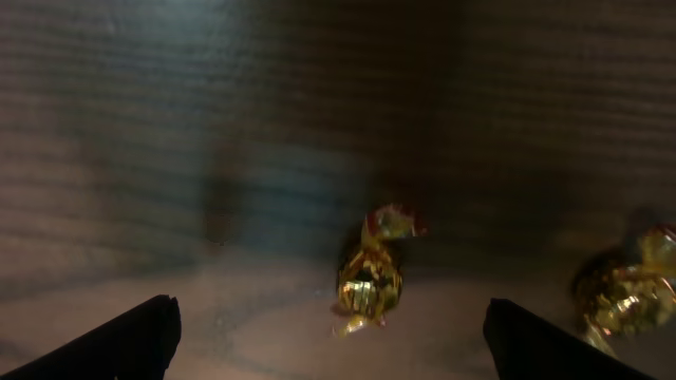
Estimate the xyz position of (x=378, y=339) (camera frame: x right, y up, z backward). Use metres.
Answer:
(0.016, -0.055, -0.130)

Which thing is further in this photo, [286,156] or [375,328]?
[375,328]

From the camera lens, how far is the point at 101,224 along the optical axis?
10.3 centimetres

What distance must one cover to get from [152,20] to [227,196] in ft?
0.153

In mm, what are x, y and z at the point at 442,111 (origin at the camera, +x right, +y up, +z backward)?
(27, 21, -87)

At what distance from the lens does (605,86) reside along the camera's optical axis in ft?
0.276

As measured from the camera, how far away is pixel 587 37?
0.258 ft

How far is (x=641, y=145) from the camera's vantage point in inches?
3.61

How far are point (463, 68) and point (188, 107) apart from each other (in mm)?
68

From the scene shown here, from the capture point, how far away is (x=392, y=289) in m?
0.101

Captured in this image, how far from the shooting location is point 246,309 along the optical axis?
122 mm

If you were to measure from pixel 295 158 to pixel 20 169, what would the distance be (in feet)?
0.248

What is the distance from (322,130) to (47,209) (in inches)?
3.34

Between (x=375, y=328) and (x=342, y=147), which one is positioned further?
(x=375, y=328)

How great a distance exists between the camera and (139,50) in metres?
0.079

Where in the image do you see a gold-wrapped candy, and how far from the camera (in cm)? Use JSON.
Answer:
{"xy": [369, 277], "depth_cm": 9.9}

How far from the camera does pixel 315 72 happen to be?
82mm
